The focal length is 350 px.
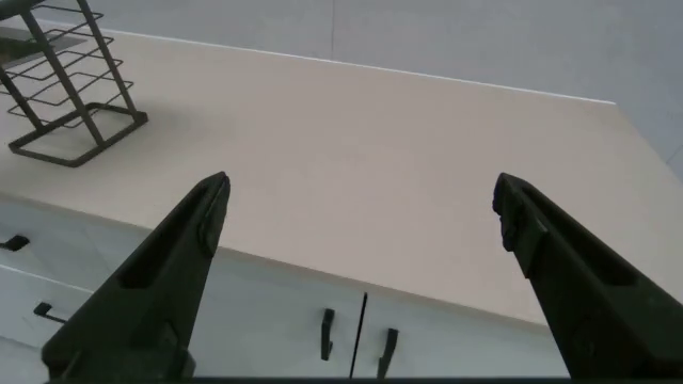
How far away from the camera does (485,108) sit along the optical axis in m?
0.641

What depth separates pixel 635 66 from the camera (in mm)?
726

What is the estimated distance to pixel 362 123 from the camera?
22.82 inches

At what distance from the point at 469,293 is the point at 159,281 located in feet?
1.146

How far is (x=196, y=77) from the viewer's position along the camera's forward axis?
67.4 centimetres

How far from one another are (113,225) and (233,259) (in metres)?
0.153

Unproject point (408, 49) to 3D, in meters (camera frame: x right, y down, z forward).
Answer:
(0.154, -0.325, 0.794)

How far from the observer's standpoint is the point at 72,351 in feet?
0.200

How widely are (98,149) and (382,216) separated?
0.414 metres

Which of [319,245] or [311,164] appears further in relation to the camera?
[311,164]

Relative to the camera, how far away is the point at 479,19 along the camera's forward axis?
28.63 inches

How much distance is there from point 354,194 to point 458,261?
0.152 metres

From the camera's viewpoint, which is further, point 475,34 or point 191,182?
point 475,34

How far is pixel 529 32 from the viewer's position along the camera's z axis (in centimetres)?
72.5

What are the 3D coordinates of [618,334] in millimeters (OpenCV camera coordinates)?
(53, 27, 67)

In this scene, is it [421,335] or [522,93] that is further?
[522,93]

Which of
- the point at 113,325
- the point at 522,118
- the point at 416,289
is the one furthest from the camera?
the point at 522,118

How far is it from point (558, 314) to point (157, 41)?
0.934m

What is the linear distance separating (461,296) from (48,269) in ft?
2.288

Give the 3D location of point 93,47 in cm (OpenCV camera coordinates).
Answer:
(-54.0, -31.8, 76.0)

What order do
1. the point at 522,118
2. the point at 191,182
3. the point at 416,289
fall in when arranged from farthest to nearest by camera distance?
the point at 522,118, the point at 191,182, the point at 416,289

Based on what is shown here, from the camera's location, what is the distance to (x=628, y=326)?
0.065 m

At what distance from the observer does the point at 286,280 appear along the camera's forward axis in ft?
1.361
